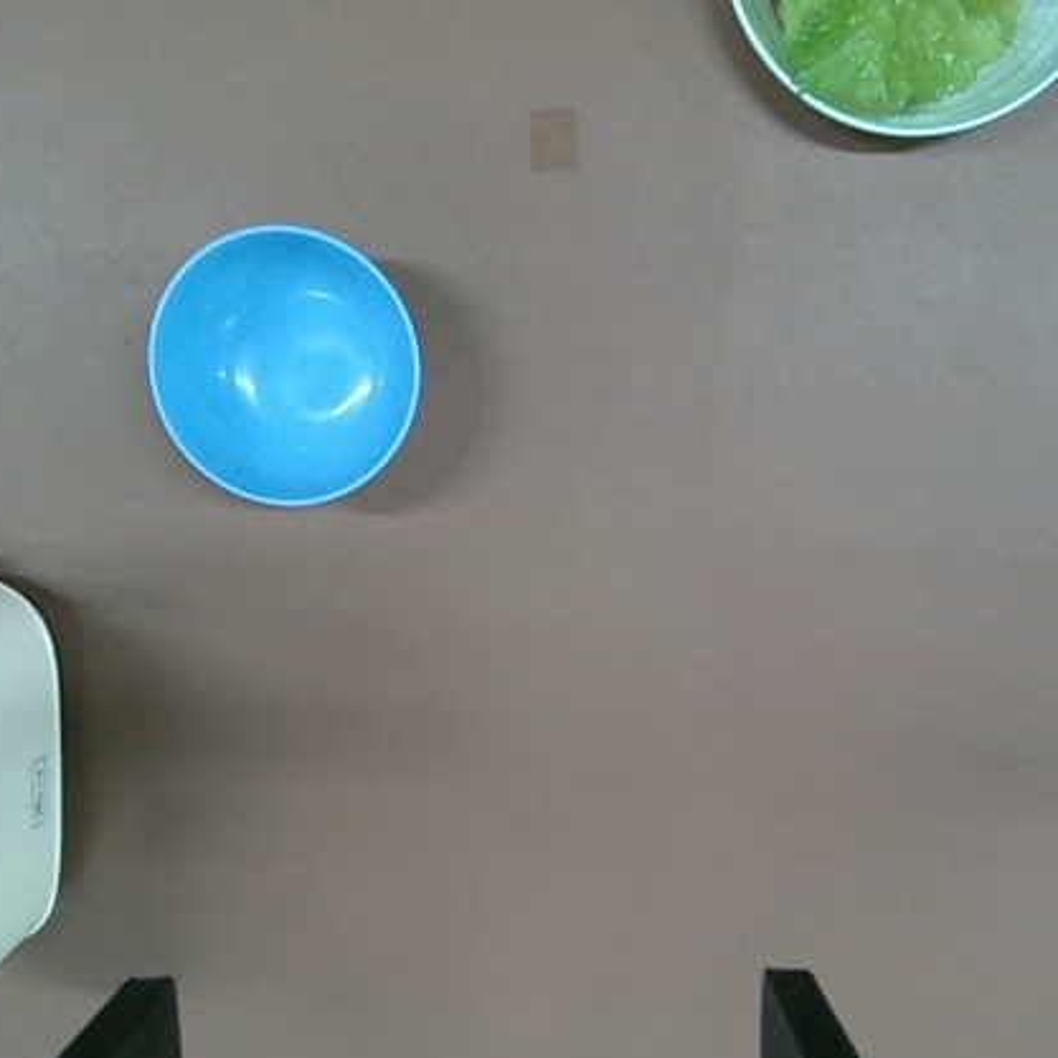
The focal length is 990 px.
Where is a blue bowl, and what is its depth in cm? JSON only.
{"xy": [285, 369], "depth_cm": 52.9}
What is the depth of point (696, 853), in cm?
59.2
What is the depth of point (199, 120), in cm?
50.8
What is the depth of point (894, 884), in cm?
59.3
